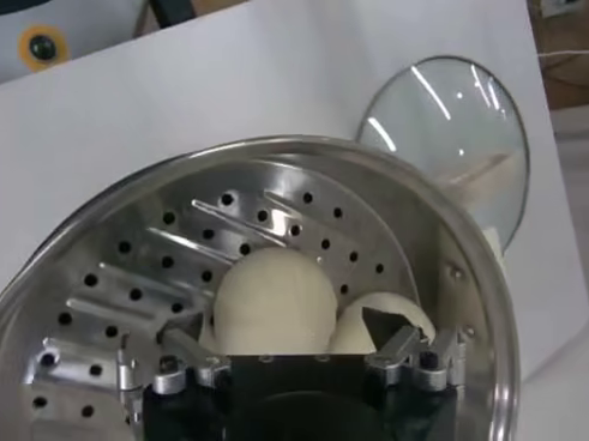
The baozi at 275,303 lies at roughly 9.6 inches from the camera.
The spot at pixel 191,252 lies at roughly 9.2 inches from the camera.
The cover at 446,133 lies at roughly 19.7 inches from the camera.
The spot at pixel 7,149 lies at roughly 11.8 inches from the camera.
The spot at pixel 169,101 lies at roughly 14.0 inches from the camera.
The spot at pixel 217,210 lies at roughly 9.3 inches from the camera.
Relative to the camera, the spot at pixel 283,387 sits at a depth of 5.8 inches.
